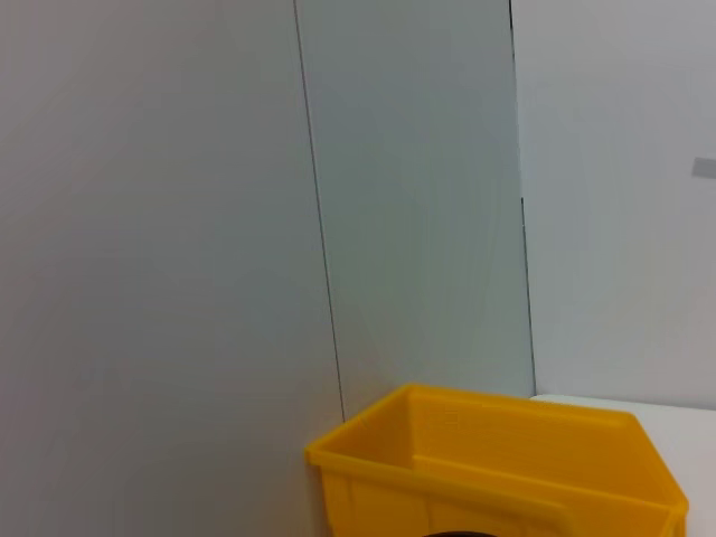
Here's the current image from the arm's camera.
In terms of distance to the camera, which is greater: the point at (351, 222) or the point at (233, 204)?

point at (351, 222)

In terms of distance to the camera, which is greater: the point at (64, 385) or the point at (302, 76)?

point at (302, 76)

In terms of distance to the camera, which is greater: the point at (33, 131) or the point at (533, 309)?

point at (533, 309)

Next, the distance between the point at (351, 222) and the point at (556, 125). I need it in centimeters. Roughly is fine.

37

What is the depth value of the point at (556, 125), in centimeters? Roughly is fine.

77

